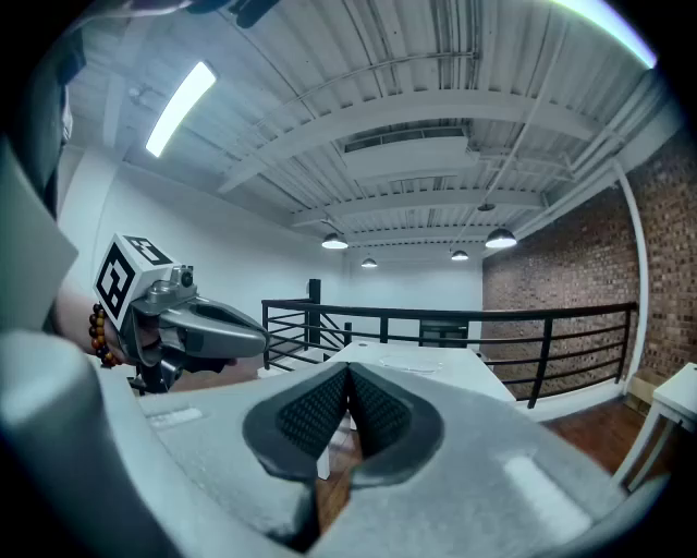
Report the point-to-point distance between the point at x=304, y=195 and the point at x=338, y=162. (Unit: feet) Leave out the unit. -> 4.0
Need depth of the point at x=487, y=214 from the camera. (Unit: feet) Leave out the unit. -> 10.7
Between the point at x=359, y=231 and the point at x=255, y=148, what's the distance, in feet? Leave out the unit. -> 12.8
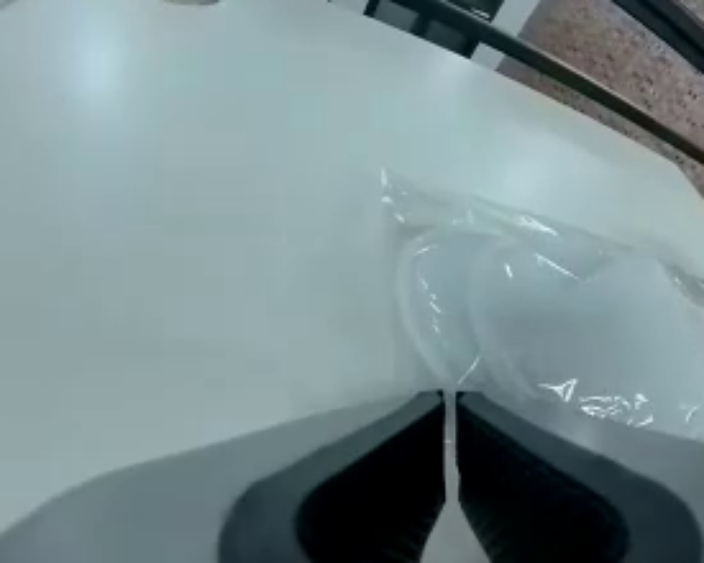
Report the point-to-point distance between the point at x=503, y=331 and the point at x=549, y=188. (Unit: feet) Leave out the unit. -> 0.6
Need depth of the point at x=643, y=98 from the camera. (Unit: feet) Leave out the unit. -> 9.2
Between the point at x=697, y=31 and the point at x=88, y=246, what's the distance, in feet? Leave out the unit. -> 2.9
